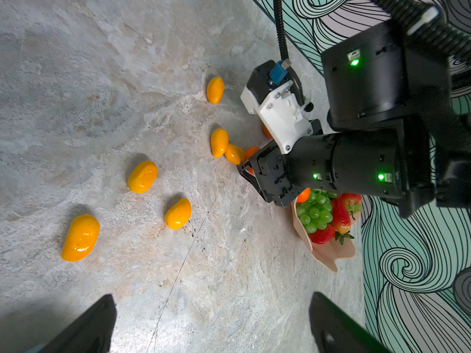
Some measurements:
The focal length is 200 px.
(1) Lateral offset, tool tip to the peach-pink fruit bowl at pixel (332, 255)?
Solution: right 23.7 centimetres
(2) How much does the wrist need to advance for the fingertips to be even with the peach-pink fruit bowl at pixel (332, 255)?
Solution: 23.6 centimetres
